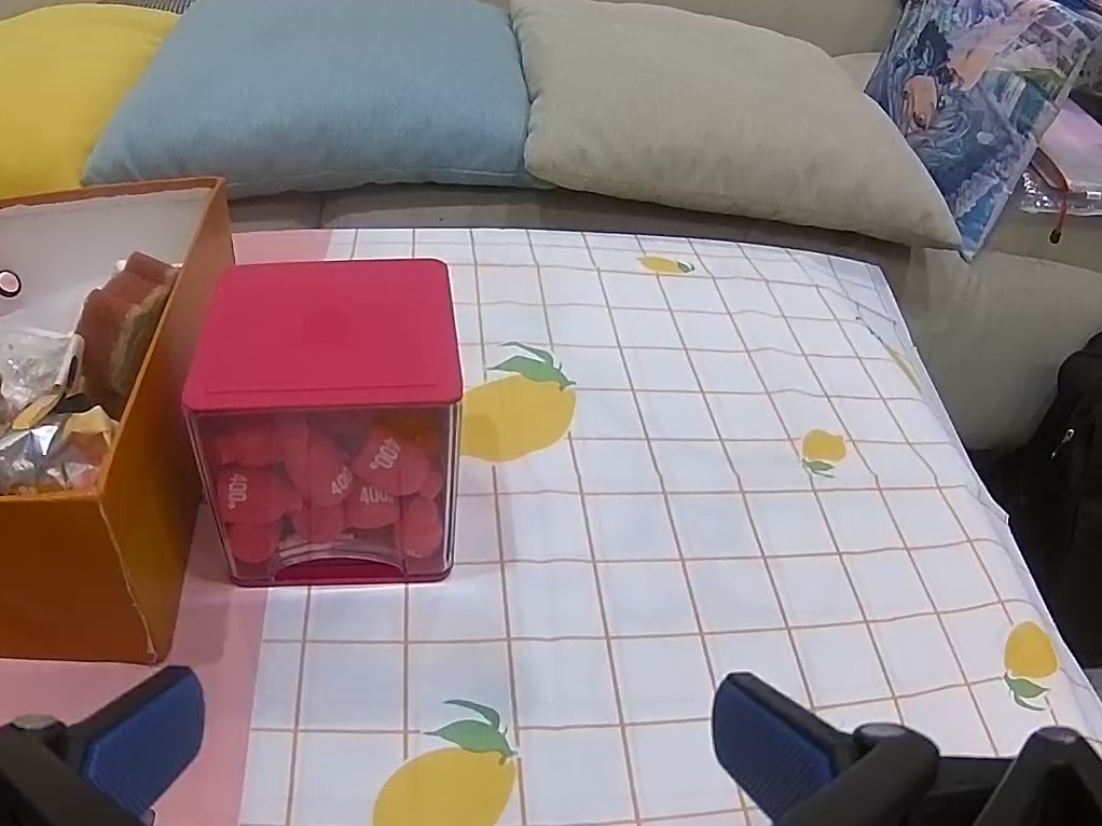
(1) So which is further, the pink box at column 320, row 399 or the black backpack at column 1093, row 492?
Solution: the black backpack
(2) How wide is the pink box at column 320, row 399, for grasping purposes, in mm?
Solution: ~115mm
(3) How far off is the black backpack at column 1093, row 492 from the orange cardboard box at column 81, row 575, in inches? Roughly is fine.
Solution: ~38in
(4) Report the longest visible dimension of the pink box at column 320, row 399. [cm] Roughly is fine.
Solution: ~16cm
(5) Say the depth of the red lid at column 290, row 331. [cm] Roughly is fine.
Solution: ~35cm
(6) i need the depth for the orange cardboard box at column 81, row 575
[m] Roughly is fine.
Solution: ~0.31m
